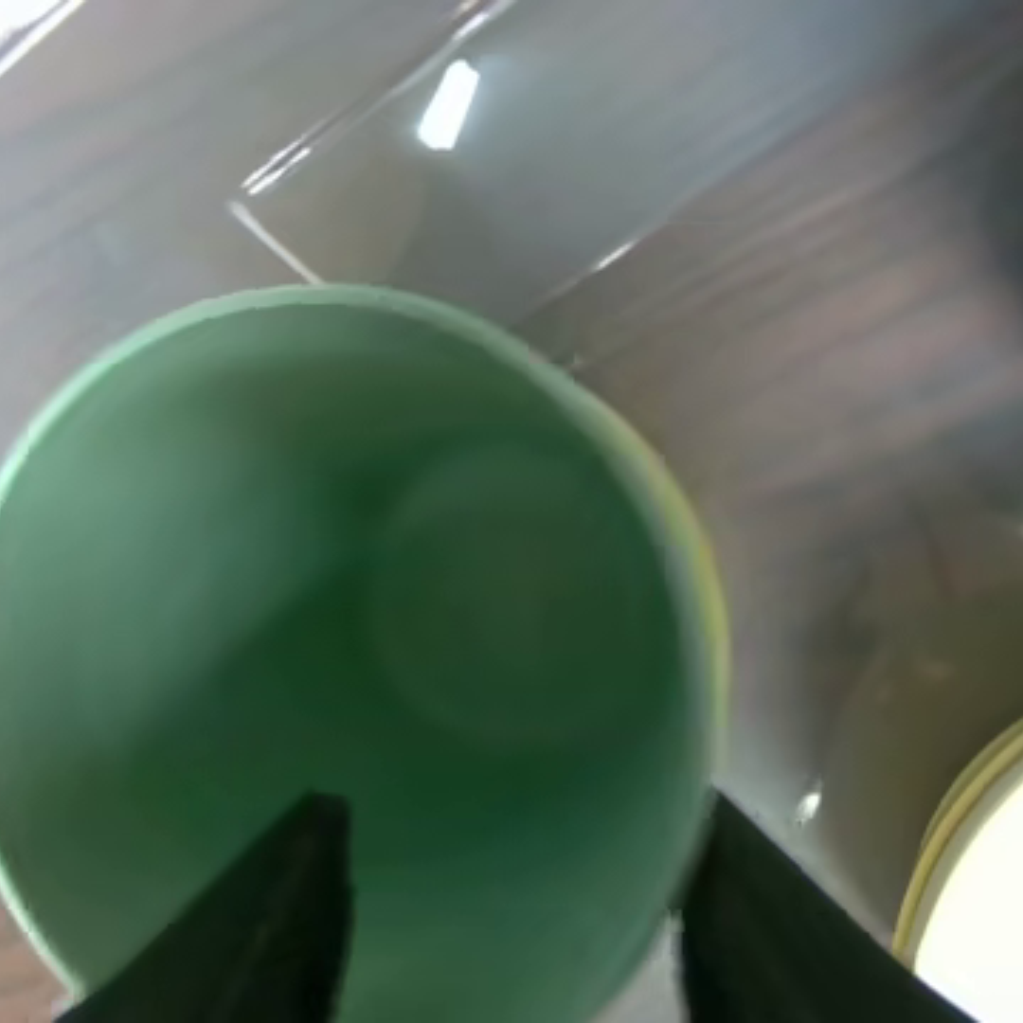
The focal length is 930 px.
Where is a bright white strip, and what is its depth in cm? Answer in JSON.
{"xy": [441, 123], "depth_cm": 22.3}
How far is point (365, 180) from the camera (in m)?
0.228
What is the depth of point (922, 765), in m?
0.191
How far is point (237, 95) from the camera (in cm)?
23.8
